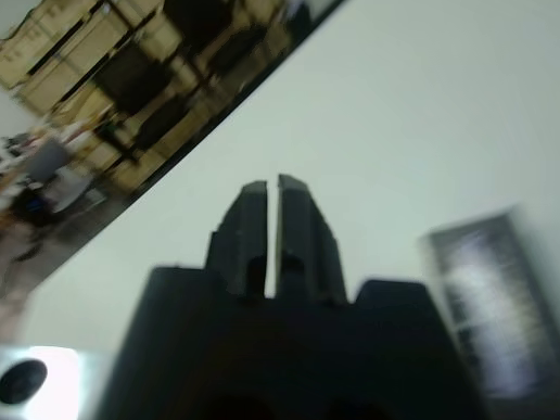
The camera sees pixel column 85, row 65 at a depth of 7 feet.
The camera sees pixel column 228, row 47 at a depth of 7 feet.
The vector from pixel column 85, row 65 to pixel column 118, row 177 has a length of 3 feet.
